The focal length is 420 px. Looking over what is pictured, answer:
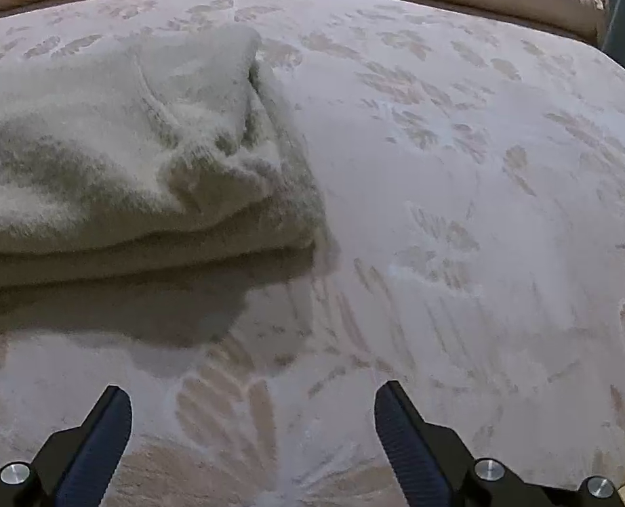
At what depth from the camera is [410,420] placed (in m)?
0.097

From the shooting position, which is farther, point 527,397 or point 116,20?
point 116,20

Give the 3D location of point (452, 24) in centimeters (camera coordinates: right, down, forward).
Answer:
(27.2, -42.3, 66.0)

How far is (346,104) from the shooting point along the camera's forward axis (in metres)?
0.362

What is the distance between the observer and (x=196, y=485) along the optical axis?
0.146m

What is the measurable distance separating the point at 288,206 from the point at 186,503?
0.148 meters

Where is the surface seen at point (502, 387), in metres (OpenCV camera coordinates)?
(0.100, 0.066, 0.191)

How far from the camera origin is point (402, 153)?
1.038ft

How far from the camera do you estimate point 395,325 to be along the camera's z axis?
208 millimetres

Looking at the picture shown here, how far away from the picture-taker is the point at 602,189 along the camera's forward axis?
34.6 cm

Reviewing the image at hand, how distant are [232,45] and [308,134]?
9.0 centimetres

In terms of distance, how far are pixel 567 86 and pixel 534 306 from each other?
53.5 cm

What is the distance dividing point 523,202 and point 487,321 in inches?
5.24

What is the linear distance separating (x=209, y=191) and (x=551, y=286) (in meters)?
0.219

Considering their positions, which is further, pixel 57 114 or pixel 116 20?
pixel 116 20

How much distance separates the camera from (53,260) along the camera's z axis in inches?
7.31

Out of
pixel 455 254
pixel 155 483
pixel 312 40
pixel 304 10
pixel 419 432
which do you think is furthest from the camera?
pixel 304 10

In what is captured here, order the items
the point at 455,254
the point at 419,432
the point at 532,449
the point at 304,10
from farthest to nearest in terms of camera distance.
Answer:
the point at 304,10
the point at 455,254
the point at 532,449
the point at 419,432

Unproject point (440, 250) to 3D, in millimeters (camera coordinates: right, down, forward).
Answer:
(79, -2, 248)

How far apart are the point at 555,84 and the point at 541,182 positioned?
0.353 meters

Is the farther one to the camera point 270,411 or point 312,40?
point 312,40

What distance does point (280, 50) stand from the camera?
0.441 m

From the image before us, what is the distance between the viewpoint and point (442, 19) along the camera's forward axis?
2.189 feet
